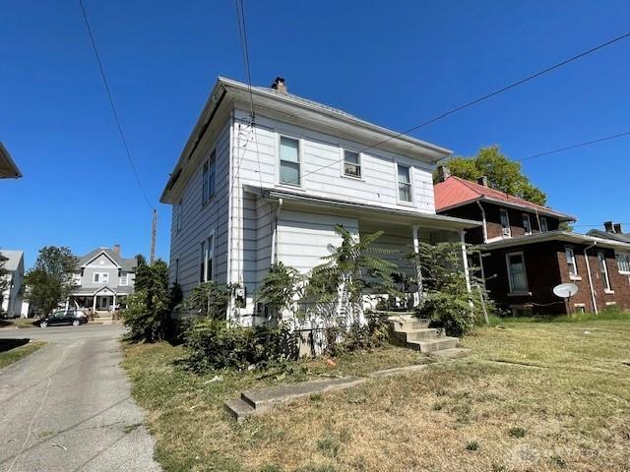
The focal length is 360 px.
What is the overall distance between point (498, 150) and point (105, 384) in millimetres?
37683

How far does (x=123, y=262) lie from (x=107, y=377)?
1982 inches

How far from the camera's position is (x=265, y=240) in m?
8.21

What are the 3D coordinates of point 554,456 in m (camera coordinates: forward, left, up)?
(2.98, -1.99, -1.83)

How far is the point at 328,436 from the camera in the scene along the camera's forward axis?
3.62 meters

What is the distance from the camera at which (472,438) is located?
3.40m

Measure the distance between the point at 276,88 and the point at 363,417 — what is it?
11005mm

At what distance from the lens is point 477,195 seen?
1947cm

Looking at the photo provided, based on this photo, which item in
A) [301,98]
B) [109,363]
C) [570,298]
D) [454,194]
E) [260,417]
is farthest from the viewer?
[454,194]

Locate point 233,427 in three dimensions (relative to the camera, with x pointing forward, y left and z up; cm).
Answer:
(403, 91, -215)

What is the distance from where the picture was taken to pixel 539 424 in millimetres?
3613

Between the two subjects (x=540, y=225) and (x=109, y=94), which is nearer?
(x=109, y=94)

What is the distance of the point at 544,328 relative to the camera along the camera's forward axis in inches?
439

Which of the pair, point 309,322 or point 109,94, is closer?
point 309,322

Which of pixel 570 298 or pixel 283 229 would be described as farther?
pixel 570 298

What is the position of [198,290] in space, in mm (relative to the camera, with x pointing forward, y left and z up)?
(8023, 2608, -1222)

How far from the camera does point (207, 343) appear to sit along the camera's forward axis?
6.93m

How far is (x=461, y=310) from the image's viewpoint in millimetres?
8977

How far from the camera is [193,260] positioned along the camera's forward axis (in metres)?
12.0

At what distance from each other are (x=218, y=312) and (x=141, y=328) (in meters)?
5.66

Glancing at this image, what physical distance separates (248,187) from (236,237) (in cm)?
123

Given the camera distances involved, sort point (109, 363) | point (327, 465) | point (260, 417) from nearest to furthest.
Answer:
point (327, 465), point (260, 417), point (109, 363)

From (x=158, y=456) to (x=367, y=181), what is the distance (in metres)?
9.44
